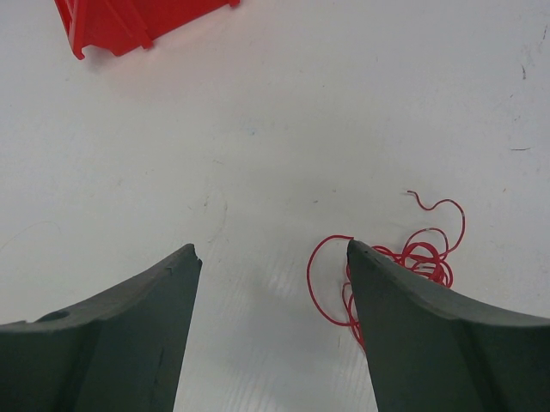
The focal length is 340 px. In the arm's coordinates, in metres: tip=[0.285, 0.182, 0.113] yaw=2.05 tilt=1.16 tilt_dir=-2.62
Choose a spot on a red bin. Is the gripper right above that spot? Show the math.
Red bin: at (119, 26)
Where the gripper would land: (288, 272)
Gap right in the image ~ -0.135 m
Gap up in the image ~ 0.198 m
Image right, in the arm's axes = (cos(yaw), sin(yaw)) = (cos(2.05), sin(2.05)) = (-0.461, 0.887)
Image up, in the arm's axes = (-sin(yaw), cos(yaw)) = (-0.887, -0.461)
Move = gap right * image right + gap up * image up = -0.135 * (-0.461, 0.887) + 0.198 * (-0.887, -0.461) = (-0.113, -0.211) m
New position = tip + move = (0.285, 0.182) + (-0.113, -0.211) = (0.172, -0.029) m
Distance to move = sqrt((-0.113)**2 + (-0.211)**2) = 0.239 m
Lined up (within 0.02 m)? 0.239 >= 0.02, so no
